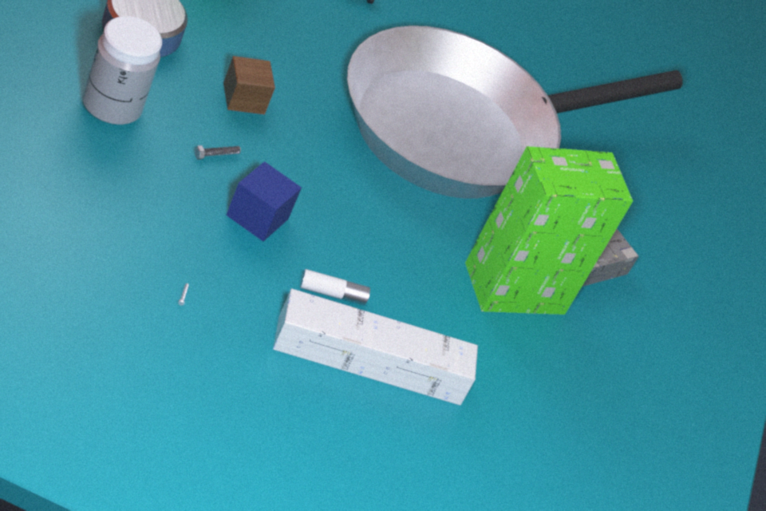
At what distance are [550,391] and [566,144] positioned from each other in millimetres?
369

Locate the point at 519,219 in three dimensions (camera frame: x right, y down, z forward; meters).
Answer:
(0.130, -0.034, 1.791)

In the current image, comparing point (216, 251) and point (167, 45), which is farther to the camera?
point (167, 45)

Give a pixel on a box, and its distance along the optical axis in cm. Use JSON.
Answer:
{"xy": [376, 346], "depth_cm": 172.4}

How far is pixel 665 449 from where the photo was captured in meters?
1.814

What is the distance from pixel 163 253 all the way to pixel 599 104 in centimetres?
56.5

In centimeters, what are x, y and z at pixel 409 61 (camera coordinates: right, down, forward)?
(2.9, -21.3, 207.0)

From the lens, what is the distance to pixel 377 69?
6.697 feet

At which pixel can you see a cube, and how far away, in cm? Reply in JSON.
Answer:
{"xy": [263, 201], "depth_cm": 179.9}

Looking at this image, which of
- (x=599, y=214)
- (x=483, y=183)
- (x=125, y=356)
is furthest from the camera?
(x=483, y=183)

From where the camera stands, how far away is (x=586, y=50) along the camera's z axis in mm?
2214

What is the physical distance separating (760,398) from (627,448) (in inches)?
7.38

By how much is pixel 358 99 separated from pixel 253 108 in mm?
124

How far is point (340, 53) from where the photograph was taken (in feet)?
6.764

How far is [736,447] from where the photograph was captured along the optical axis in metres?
1.847

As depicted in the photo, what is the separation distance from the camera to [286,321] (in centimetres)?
170.9

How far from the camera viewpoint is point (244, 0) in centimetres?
206.9

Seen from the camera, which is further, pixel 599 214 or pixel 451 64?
pixel 451 64

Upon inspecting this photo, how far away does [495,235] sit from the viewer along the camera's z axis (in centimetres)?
183.8
